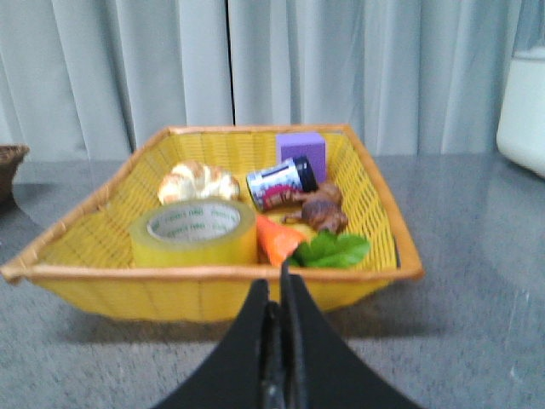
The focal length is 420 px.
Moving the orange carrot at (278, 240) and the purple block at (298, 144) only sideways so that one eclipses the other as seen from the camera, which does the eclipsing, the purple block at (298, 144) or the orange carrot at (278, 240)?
The orange carrot.
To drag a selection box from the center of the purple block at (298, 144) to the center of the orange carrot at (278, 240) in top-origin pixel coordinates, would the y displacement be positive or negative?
Positive.
